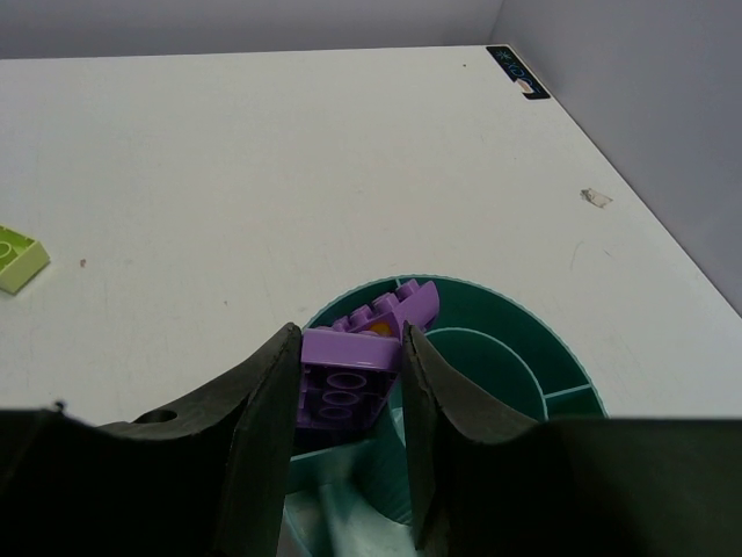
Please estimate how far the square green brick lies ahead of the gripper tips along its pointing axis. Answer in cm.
10.9 cm.
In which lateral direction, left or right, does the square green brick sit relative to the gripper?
Left.
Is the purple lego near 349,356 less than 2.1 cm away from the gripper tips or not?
Yes.
